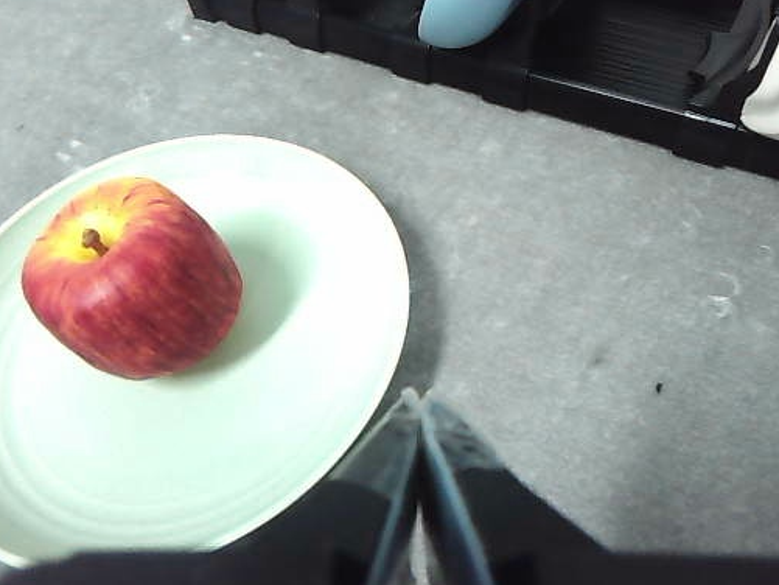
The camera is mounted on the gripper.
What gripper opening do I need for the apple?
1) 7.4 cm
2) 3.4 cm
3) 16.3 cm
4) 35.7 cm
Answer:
1
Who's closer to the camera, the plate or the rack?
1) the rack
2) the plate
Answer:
2
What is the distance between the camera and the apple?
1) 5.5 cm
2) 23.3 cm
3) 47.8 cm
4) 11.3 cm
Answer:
2
